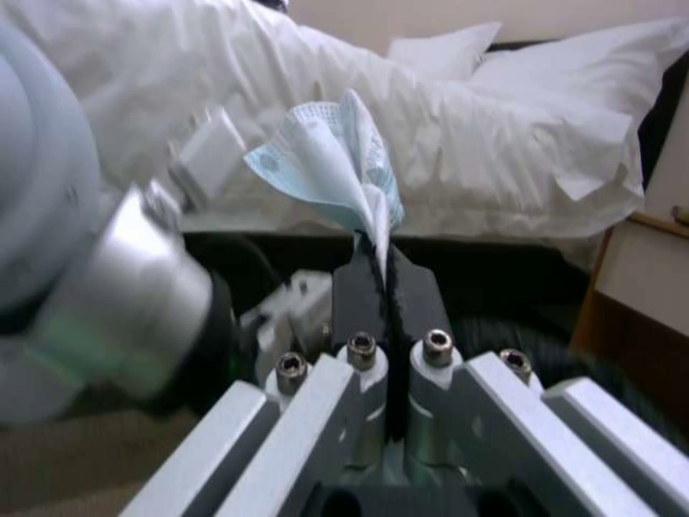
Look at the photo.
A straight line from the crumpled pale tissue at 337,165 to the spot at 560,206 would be seventy-eight centimetres long.
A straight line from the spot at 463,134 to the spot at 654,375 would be eighty-eight centimetres long.
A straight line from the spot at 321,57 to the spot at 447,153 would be twenty-six centimetres long.
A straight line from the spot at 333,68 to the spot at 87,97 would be thirty centimetres long.
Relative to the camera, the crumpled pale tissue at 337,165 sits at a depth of fourteen centimetres.
